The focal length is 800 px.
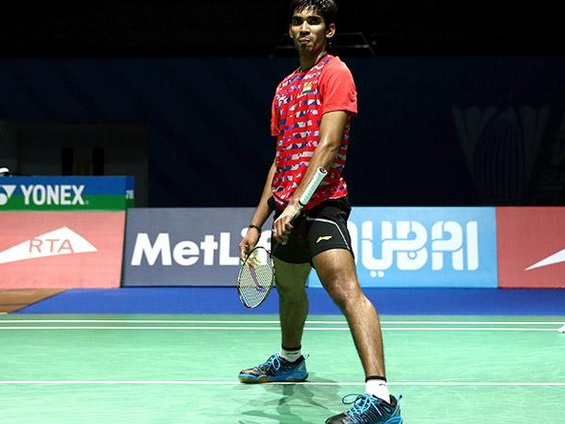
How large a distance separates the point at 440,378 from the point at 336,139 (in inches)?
57.8

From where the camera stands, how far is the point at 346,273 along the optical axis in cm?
312

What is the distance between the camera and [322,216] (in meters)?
3.25

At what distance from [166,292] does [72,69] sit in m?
6.62

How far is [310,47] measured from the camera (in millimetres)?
3303

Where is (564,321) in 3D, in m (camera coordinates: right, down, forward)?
(2.15, 0.84, 6.10)

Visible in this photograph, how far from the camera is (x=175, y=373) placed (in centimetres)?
404

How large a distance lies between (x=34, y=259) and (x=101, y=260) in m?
0.68

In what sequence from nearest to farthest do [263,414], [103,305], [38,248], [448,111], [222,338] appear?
[263,414]
[222,338]
[103,305]
[38,248]
[448,111]

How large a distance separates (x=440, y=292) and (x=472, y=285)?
47 cm

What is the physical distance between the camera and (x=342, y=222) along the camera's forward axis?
3.26 meters

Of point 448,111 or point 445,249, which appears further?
point 448,111

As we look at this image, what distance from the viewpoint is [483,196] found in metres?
13.0

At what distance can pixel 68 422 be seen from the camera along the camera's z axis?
3.03 metres

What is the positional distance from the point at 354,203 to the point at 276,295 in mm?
5710

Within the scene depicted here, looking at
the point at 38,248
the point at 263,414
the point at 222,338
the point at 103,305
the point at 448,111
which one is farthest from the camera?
the point at 448,111

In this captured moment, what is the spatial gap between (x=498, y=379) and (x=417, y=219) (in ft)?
15.2

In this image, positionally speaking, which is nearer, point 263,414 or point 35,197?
point 263,414

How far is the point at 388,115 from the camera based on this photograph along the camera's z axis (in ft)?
42.9

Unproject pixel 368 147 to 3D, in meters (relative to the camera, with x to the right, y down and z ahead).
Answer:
(1.41, -1.06, 13.12)

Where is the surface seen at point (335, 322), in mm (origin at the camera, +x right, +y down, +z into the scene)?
(402, 833, 6011)

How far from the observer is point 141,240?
334 inches

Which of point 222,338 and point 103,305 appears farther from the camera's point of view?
point 103,305
